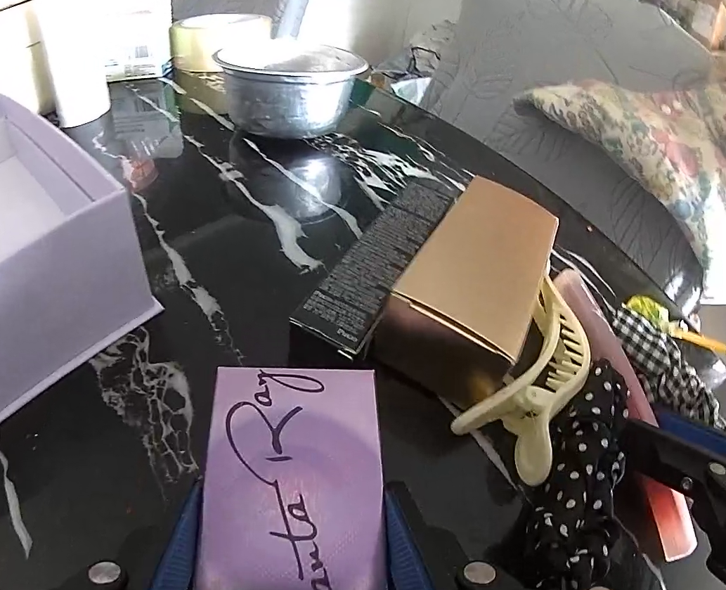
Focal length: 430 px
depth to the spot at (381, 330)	0.146 m
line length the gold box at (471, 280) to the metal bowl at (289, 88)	0.163 m
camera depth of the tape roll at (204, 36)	0.347 m
